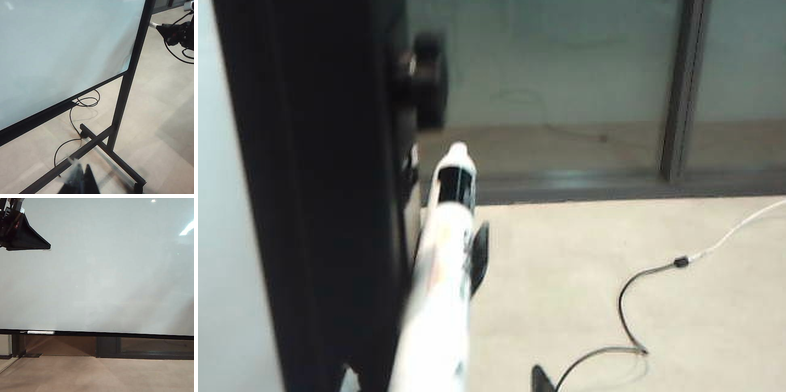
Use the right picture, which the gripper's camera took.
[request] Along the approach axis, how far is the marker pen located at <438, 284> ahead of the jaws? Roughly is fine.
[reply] 3cm from the fingertips.
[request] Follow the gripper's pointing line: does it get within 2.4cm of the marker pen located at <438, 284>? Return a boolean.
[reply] True
